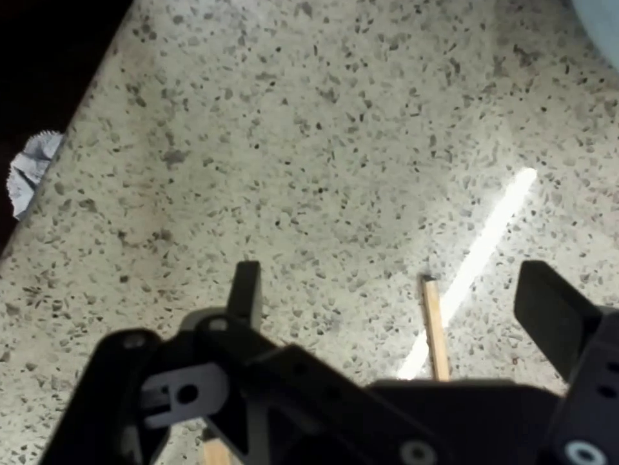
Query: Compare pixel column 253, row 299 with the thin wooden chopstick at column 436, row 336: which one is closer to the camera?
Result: pixel column 253, row 299
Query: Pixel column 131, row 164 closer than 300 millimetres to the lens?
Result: yes
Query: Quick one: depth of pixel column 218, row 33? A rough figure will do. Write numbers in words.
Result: one hundred ninety-five millimetres
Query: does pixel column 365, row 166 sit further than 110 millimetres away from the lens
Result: yes
